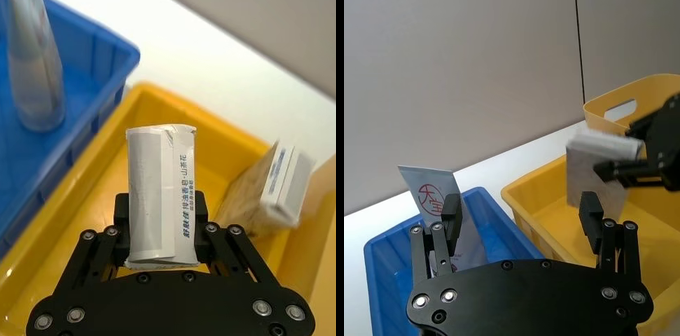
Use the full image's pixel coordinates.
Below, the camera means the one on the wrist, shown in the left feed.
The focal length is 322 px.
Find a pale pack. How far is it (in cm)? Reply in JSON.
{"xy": [161, 183], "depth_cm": 15.5}
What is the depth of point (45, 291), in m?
0.268
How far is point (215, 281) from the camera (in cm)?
12.1
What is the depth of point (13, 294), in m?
0.238
